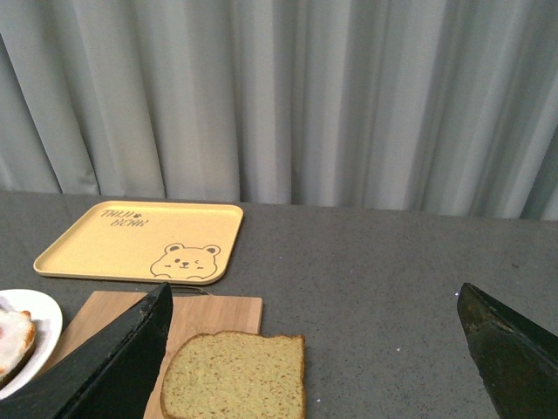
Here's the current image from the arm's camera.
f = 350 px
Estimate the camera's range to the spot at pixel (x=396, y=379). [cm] 38.3 centimetres.
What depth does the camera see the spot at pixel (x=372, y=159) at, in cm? 70.9 centimetres.
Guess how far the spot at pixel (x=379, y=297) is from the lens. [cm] 49.4 centimetres.
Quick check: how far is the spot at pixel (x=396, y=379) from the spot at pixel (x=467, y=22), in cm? 56.7 centimetres.
